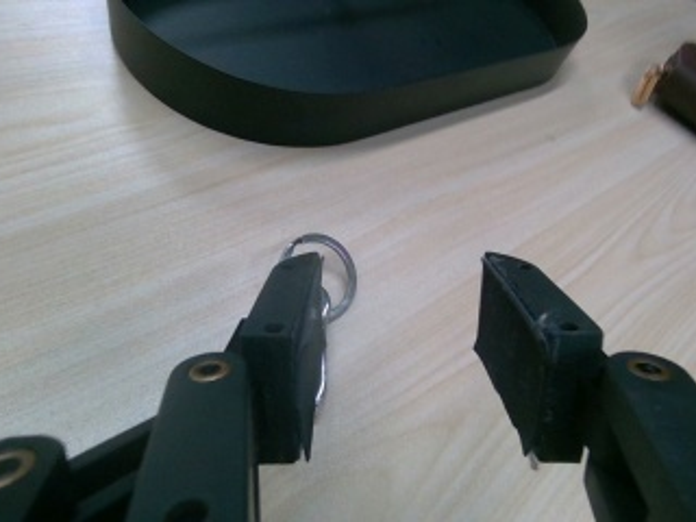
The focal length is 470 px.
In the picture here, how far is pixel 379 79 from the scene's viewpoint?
0.808 feet

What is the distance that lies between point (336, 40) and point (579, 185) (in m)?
0.15

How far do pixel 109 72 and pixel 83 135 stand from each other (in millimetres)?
38

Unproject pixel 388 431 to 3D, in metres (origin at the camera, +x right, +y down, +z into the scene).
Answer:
(0.013, 0.053, 0.146)

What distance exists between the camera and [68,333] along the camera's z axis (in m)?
0.14

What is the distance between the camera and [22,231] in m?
0.15

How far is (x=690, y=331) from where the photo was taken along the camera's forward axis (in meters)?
0.20

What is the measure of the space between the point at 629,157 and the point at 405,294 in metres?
0.19

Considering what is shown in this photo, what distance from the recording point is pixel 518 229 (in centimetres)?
21.1

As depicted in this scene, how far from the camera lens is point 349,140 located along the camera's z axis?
211mm

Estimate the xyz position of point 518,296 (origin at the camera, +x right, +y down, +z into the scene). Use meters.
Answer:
(0.030, 0.006, 0.082)

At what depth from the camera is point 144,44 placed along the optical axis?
18.1 cm

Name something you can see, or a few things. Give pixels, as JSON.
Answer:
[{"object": "ring", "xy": [327, 270]}]

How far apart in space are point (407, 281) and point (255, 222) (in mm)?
61

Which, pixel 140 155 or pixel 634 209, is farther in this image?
pixel 634 209

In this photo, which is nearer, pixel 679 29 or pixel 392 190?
pixel 392 190

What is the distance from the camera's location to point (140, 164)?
6.95 inches

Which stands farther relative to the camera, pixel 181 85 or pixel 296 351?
pixel 181 85
